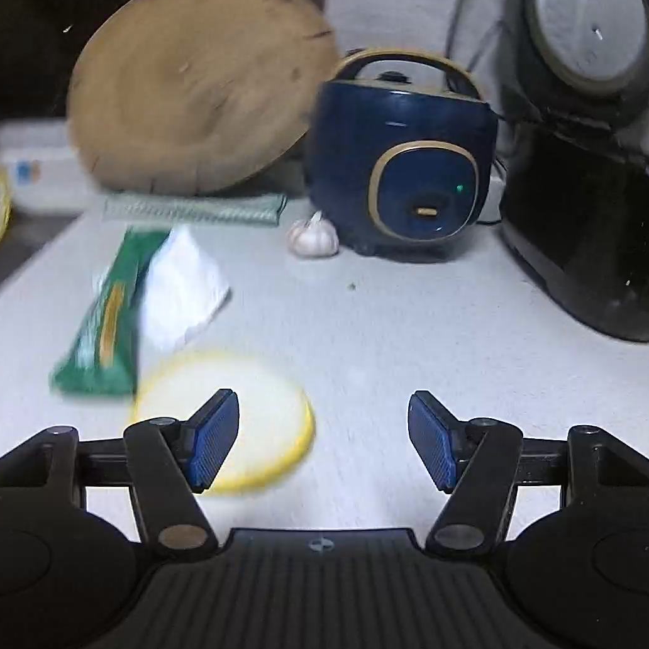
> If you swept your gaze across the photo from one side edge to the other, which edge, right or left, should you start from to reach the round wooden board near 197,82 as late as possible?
right
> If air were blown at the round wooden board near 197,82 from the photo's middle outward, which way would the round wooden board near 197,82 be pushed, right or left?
left
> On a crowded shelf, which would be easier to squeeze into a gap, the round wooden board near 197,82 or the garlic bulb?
the garlic bulb
